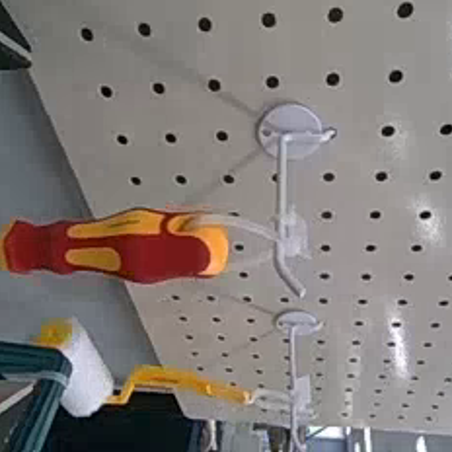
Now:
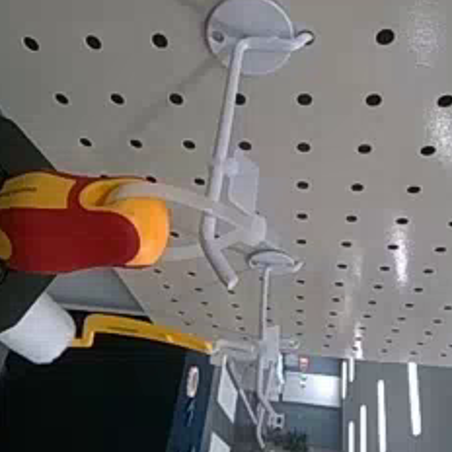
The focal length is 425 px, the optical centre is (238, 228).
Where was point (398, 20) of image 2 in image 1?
[397, 119]
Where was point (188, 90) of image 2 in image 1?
[238, 172]
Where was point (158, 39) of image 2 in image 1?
[221, 135]
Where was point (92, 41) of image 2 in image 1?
[170, 138]
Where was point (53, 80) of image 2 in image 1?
[132, 168]
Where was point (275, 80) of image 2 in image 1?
[307, 163]
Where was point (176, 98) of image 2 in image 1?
[229, 178]
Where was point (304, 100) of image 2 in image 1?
[328, 177]
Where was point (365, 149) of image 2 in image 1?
[376, 215]
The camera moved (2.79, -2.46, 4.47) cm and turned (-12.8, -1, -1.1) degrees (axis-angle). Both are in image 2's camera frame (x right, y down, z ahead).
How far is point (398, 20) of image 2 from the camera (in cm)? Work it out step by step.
Match in image 1: (397, 119)
Lens distortion: small
Without the rotation = (397, 119) rotated by (12.8, 1, 1.1) degrees = (423, 12)
Shift in x = 423 - 398 = 25 px
Pixels from centre = 423 - 238 = 185 px
Depth = (focal length * move right - pixels from centre * move ahead) / shift = (425 * 2.79 - 185 * 4.47) / 25 = (1185.75 - 826.95) / 25 = 358.8 / 25 = 14.4 cm
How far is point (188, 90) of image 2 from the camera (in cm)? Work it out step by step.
Match in image 1: (238, 172)
Lens distortion: small
Without the rotation = (238, 172) rotated by (12.8, 1, 1.1) degrees = (248, 71)
Shift in x = 248 - 188 = 60 px
Pixels from centre = 248 - 238 = 10 px
Depth = (focal length * move right - pixels from centre * move ahead) / shift = (425 * 2.79 - 10 * 4.47) / 60 = (1185.75 - 44.7) / 60 = 1141.05 / 60 = 19.0 cm
